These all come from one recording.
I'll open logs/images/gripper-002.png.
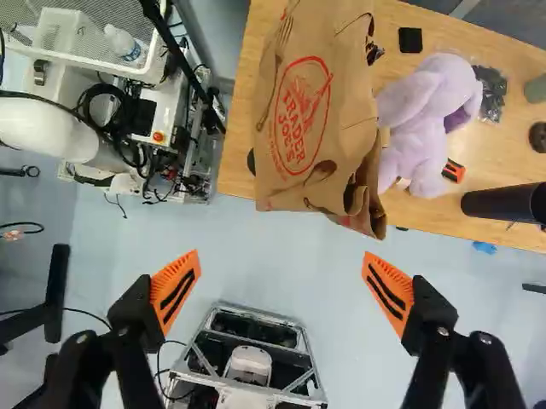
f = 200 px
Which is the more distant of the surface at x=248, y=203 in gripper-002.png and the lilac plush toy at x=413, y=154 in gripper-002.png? The surface at x=248, y=203 in gripper-002.png.
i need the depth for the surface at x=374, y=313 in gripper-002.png 127.3 centimetres.
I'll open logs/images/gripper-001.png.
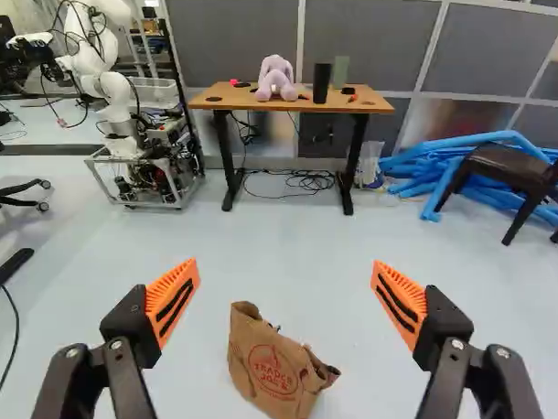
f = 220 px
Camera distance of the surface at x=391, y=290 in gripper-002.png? 13.6 centimetres.
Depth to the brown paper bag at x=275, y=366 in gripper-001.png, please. 67.3 centimetres.
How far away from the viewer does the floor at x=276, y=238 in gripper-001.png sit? 138.1 centimetres.
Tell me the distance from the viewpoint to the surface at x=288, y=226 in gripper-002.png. 123.9 centimetres.
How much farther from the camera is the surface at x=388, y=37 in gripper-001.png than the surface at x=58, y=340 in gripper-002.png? 28.2 centimetres.
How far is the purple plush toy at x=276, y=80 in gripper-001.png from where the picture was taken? 116.7 centimetres.
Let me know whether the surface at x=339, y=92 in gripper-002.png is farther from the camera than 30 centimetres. No.
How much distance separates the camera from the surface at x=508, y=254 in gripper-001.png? 124.0 centimetres.
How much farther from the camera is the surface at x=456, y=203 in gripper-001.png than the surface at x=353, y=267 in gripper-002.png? 37.3 centimetres.
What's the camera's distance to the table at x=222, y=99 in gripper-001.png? 125.0 centimetres.
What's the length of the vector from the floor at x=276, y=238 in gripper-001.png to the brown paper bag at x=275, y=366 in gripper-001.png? 77.6 centimetres.
